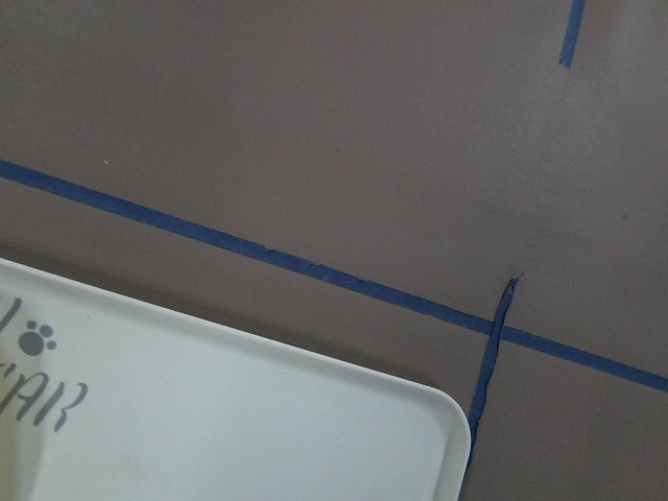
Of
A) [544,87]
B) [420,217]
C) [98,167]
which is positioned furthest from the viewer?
[544,87]

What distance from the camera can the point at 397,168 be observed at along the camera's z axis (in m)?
0.330

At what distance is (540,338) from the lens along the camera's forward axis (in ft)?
1.109

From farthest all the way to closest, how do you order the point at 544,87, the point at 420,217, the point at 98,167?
the point at 544,87 → the point at 420,217 → the point at 98,167

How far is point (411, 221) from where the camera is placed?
1.077ft

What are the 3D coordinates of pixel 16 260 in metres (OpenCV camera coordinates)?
(-0.184, 0.004, 0.279)

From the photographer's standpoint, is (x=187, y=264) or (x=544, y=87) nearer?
(x=187, y=264)

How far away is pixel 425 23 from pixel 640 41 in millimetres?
180

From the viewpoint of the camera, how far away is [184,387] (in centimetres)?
28.8

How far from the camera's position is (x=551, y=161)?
0.354 meters

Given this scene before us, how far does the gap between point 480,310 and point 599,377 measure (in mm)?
102

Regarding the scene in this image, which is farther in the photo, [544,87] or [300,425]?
[544,87]

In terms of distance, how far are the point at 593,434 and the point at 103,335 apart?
330 millimetres

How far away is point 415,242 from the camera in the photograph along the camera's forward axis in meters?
0.327

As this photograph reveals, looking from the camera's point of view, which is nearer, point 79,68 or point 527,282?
point 79,68

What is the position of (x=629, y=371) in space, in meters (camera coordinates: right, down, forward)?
(0.213, 0.085, 0.349)

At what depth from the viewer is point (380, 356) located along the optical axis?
315 mm

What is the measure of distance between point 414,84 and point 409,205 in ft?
0.283

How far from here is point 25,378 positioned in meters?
0.272

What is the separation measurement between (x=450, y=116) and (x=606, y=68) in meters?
0.139

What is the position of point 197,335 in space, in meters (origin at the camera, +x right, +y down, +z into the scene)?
(-0.082, 0.049, 0.291)

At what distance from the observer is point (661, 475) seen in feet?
1.134

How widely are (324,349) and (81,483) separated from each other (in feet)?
0.513
